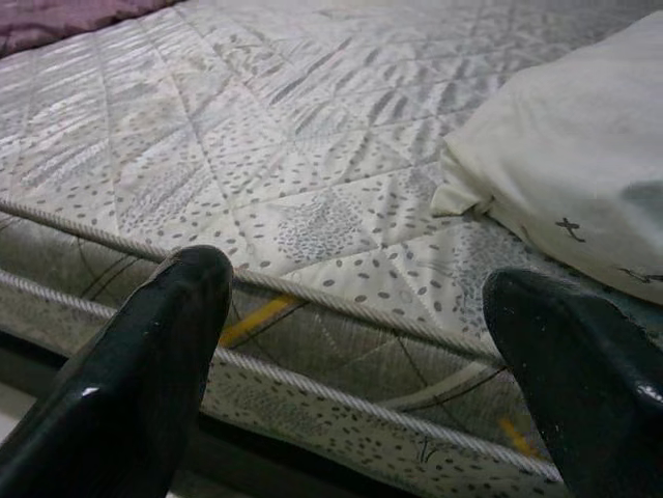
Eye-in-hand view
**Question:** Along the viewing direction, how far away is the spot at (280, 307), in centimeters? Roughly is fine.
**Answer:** 31

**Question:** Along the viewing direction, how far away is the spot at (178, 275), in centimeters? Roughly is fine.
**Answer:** 8

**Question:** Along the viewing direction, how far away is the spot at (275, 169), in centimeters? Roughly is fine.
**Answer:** 43

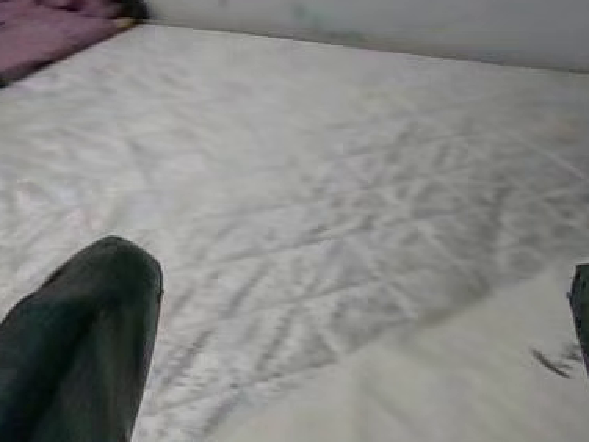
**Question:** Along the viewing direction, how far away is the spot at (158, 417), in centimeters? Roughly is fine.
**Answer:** 55

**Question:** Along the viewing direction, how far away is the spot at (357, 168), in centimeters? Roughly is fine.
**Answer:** 90

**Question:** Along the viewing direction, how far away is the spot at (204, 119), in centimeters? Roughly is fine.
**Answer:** 106

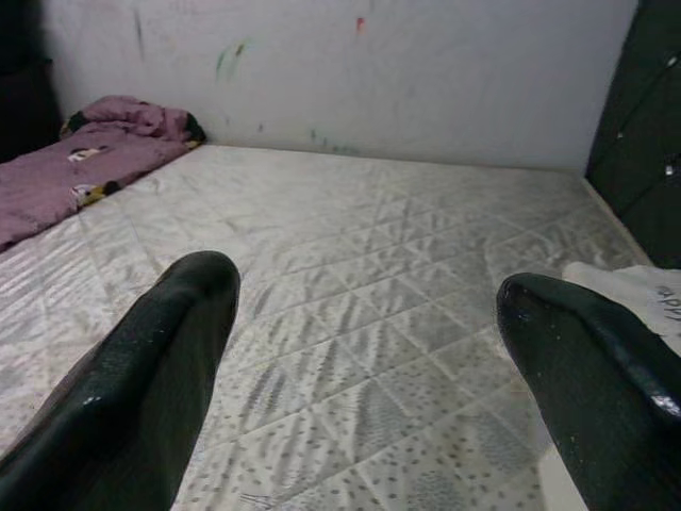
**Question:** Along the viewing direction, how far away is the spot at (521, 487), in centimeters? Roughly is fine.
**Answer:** 47

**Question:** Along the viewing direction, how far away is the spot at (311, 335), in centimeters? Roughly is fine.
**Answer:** 67

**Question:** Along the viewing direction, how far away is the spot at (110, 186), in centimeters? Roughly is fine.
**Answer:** 113

